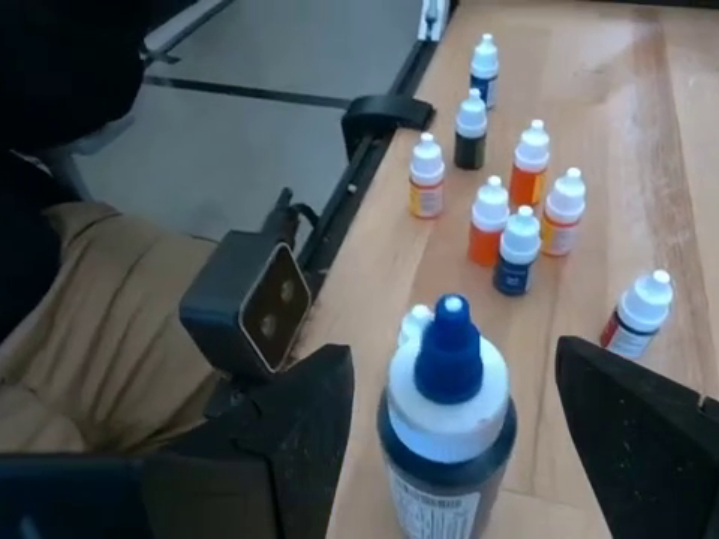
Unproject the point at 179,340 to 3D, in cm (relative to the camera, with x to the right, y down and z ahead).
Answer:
(-18.9, 7.5, 53.5)

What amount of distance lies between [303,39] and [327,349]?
7.915 ft

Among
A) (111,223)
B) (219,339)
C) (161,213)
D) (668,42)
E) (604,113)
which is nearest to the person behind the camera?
(219,339)

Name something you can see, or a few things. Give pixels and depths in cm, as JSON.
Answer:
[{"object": "blue-capped bottle", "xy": [447, 412], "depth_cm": 9.9}]

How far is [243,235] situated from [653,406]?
165 millimetres

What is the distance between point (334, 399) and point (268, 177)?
1.58 m

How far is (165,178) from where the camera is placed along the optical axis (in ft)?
5.42

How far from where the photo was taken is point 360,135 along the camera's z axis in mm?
344

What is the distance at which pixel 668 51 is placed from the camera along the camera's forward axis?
37.1cm

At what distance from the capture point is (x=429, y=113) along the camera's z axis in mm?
332

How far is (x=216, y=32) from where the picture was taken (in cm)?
240.0

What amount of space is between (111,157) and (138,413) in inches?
58.12

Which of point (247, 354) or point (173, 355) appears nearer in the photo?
point (247, 354)

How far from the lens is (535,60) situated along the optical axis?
1.240 ft

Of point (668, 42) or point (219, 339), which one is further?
point (668, 42)

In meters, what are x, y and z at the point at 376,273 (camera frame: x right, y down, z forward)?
(0.009, 0.002, 0.250)

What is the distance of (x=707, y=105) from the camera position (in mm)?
317

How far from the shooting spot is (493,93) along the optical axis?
334 millimetres
